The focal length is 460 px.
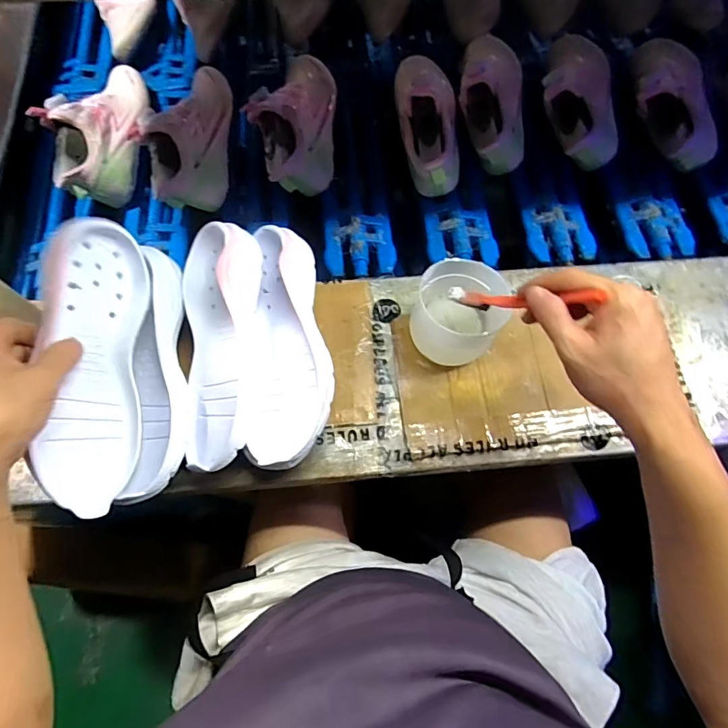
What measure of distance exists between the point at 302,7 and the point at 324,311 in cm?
55.4

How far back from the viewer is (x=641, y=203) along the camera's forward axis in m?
0.656

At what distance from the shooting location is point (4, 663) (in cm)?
29.7

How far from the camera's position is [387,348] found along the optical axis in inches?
20.98

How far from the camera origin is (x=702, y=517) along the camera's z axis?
0.302 metres

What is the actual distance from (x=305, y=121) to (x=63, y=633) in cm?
116.4

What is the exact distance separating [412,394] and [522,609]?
0.904 feet

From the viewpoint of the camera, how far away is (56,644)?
3.293ft

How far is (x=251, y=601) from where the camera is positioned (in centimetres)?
49.0

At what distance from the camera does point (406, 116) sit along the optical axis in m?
0.617

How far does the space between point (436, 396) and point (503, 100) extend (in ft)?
1.466

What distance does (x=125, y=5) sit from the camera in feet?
2.427

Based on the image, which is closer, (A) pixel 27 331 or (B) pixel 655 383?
(B) pixel 655 383

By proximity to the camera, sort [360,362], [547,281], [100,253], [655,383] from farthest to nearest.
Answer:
[360,362], [100,253], [547,281], [655,383]

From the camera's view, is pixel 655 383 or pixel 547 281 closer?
pixel 655 383

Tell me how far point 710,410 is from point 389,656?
46.6 centimetres

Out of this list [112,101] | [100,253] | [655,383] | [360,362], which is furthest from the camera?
[112,101]

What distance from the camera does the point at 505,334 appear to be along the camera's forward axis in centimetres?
54.0

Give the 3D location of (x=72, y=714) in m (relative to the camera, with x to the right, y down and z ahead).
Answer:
(-0.627, 0.753, 0.989)

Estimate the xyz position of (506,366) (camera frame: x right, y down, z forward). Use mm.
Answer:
(162, 3, 524)

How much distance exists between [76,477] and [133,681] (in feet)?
3.161

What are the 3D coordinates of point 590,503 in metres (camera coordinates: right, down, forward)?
(0.469, 0.289, 0.951)

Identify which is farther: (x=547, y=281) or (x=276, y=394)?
(x=276, y=394)
